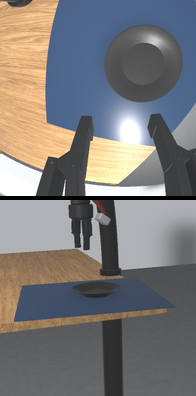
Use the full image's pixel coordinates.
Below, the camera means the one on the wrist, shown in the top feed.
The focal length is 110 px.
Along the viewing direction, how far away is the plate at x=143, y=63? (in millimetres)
201 millimetres
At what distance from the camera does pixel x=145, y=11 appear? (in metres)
0.149 metres
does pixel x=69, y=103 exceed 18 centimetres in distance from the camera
yes
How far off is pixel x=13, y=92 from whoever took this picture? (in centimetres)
28.2 centimetres
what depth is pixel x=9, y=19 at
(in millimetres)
168 millimetres
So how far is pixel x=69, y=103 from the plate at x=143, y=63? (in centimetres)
19.2 centimetres
